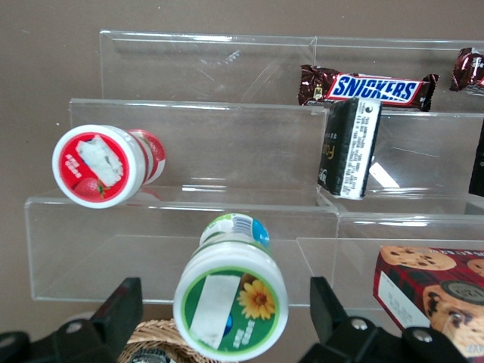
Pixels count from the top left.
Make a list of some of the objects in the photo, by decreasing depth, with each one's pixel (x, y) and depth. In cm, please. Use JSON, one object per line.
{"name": "wicker basket", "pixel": [164, 335], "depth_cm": 34.0}
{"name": "Snickers candy bar", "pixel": [319, 85], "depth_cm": 30.5}
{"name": "Snickers candy bar", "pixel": [468, 72], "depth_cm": 30.4}
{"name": "red white gum bottle", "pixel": [96, 166], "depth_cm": 18.5}
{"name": "red cookie box", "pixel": [441, 289], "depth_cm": 16.0}
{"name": "green white gum bottle", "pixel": [231, 299], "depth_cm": 13.3}

